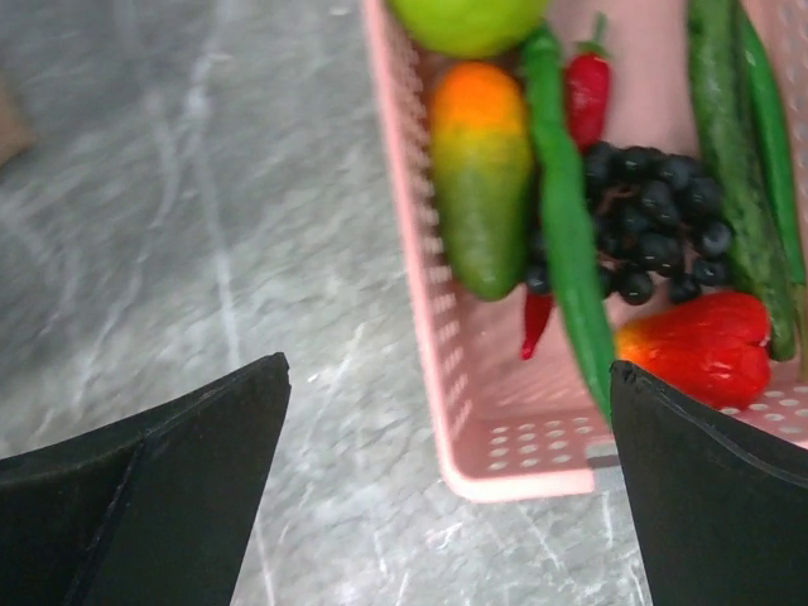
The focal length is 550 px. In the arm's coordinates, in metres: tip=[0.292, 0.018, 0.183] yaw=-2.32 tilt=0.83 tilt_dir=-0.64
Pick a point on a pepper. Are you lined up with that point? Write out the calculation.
Pepper: at (564, 217)
Spot straight below the gripper: (492, 319)
Offset right in the picture ≈ 0.037 m
Offset up in the picture ≈ 0.051 m
Picture right, in the arm's axes = (cos(yaw), sin(yaw)) = (cos(-2.32), sin(-2.32)) = (-0.681, -0.732)
Picture up, in the arm's axes = (-sin(yaw), cos(yaw)) = (0.732, -0.681)
Move = offset right × picture right + offset up × picture up = 0.037 × (-0.681, -0.732) + 0.051 × (0.732, -0.681) = (0.012, -0.062) m
New position = tip + move = (0.292, 0.018) + (0.012, -0.062) = (0.304, -0.044) m
Distance to move = √(0.012² + (-0.062)²) = 0.063 m
Lined up (within 0.02 m)? 0.063 ≥ 0.02, so no
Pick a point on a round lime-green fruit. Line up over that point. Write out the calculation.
Round lime-green fruit: at (465, 28)
Spot straight below the gripper: (492, 319)
Offset right in the picture ≈ -0.007 m
Offset up in the picture ≈ 0.135 m
Picture right, in the arm's axes = (cos(yaw), sin(yaw)) = (cos(-2.32), sin(-2.32)) = (-0.681, -0.732)
Picture up, in the arm's axes = (-sin(yaw), cos(yaw)) = (0.732, -0.681)
Move = offset right × picture right + offset up × picture up = -0.007 × (-0.681, -0.732) + 0.135 × (0.732, -0.681) = (0.104, -0.087) m
New position = tip + move = (0.292, 0.018) + (0.104, -0.087) = (0.396, -0.069) m
Distance to move = √(0.104² + (-0.087)²) = 0.136 m
Lined up already (within 0.02 m)? 0.136 ≥ 0.02, so no
